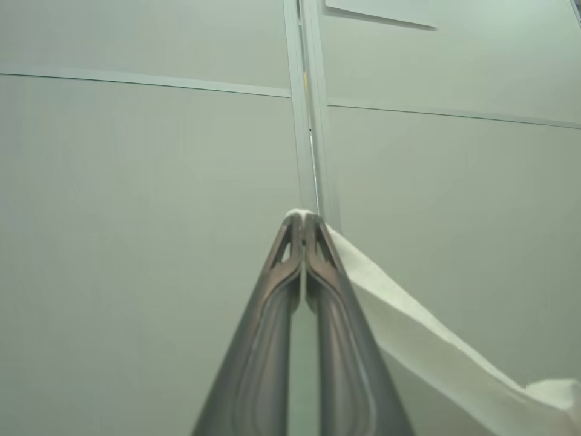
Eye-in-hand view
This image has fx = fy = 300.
the pale panelled wall at (88, 212) vs the vertical joint at (308, 121) farther:
The vertical joint.
distance between pixel (40, 295) and the vertical joint at (308, 121):
528 millimeters.
depth at pixel (572, 103):
819 millimeters.
depth reading for pixel (159, 407):
408 millimeters.
